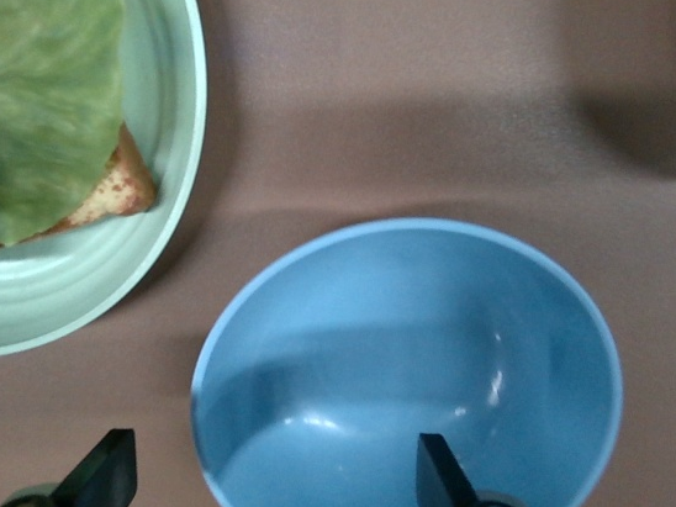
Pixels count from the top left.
The fingertips will meet the blue bowl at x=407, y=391 after a gripper-frame move of 2.1in right, 0.4in up and 1.5in forward.
The remaining forward travel before the fingers are even with the green plate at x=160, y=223 is 0.4in.
The lateral offset of the green plate from the gripper fingertips is 1.6in left.
In the tool frame, the green plate's up/down displacement from the approach line is 3.2in up.
